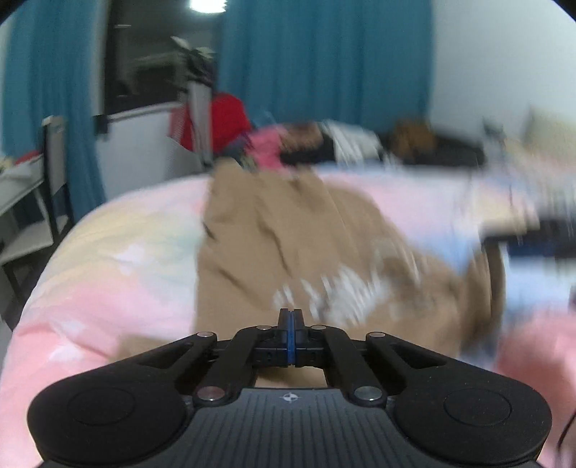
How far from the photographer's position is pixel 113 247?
0.324m

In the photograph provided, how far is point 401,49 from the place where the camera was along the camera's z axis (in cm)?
138.4

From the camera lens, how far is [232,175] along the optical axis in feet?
1.457

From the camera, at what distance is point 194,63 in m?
0.722

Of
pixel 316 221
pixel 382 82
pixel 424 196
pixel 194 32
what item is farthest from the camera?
pixel 382 82

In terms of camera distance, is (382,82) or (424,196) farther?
(382,82)

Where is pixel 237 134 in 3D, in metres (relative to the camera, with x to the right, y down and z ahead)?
(-0.242, -0.531, 1.142)

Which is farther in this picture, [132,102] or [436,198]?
[132,102]

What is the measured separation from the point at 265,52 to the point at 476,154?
1429 millimetres

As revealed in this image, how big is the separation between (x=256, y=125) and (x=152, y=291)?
133.4 centimetres

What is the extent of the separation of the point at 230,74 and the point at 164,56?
50.6 cm

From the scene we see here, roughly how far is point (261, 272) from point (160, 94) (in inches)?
61.49

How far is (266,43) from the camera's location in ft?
3.835

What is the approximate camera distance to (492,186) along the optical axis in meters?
0.709

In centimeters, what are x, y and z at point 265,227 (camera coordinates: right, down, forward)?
(-3.1, -2.9, 34.1)

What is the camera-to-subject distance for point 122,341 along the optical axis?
0.660 ft

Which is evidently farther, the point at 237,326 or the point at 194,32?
the point at 194,32

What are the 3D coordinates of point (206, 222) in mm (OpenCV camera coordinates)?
(-116, -38, 360)

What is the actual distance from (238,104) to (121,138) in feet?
2.456

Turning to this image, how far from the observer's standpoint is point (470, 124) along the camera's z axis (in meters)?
1.412

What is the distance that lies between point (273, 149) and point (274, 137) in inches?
3.62

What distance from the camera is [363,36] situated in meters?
1.285

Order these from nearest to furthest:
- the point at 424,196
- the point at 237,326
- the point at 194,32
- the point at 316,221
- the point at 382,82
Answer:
the point at 237,326, the point at 316,221, the point at 424,196, the point at 194,32, the point at 382,82
